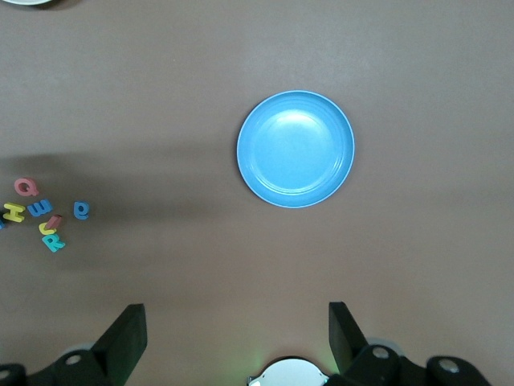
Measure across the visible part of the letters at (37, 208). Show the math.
True size ≈ 4.3 cm
Edge pixels: (29, 212), (51, 203)
Size in the image = √((51 − 29)² + (212 − 203)²) = 24 px
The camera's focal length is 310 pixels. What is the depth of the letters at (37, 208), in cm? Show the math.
Depth = focal length × true size / size in the image = 310 × 4.3 / 24 = 55.5 cm
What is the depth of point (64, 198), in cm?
55.7
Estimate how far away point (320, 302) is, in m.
0.635
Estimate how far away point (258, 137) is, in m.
0.531
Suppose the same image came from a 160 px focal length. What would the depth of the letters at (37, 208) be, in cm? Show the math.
Depth = focal length × true size / size in the image = 160 × 4.3 / 24 = 28.7 cm
